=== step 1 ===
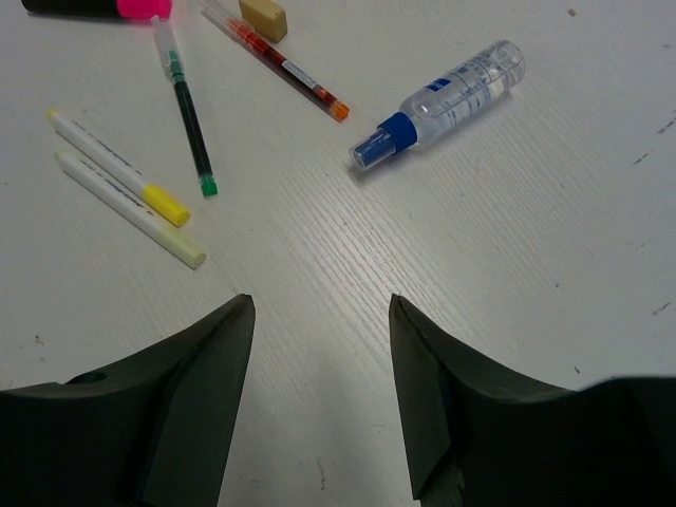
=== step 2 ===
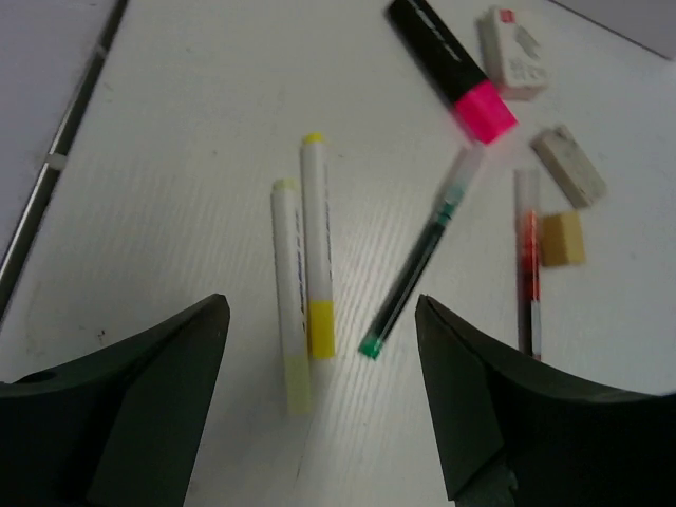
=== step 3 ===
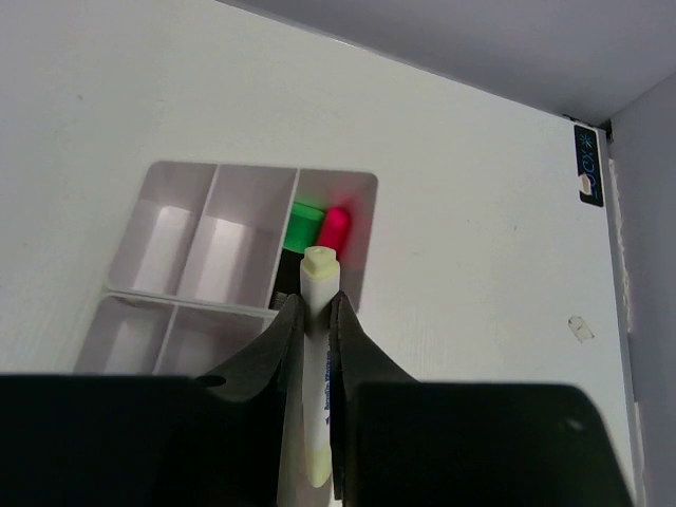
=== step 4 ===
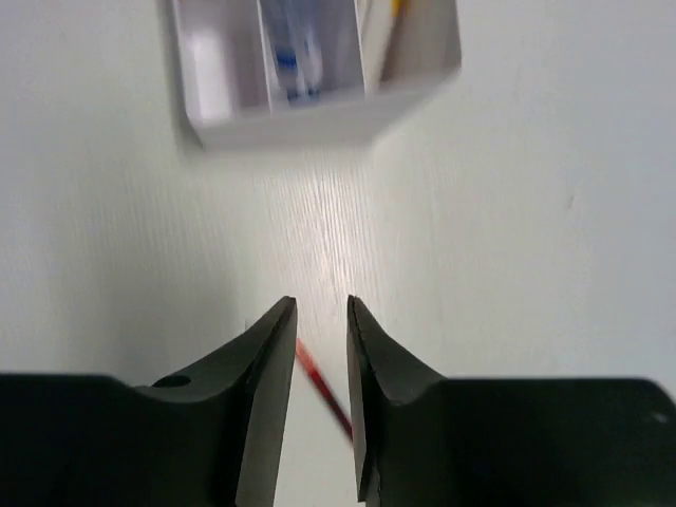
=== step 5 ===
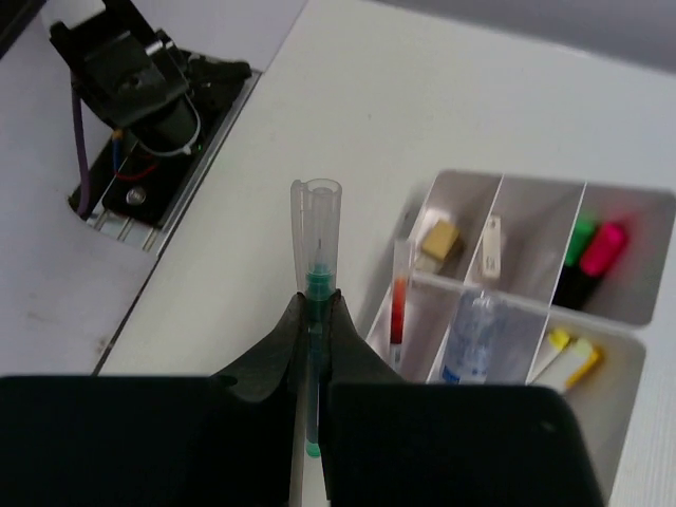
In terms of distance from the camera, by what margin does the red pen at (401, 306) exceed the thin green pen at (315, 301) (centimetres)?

16.9 cm.

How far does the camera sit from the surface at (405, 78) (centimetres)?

45.2 cm.

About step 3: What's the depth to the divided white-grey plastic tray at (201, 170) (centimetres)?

28.1 cm.

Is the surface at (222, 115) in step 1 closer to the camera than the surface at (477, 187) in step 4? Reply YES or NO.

YES.

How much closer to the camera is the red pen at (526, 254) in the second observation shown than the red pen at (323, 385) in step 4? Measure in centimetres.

7.8 cm.

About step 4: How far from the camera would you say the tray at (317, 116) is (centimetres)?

26.7 cm.

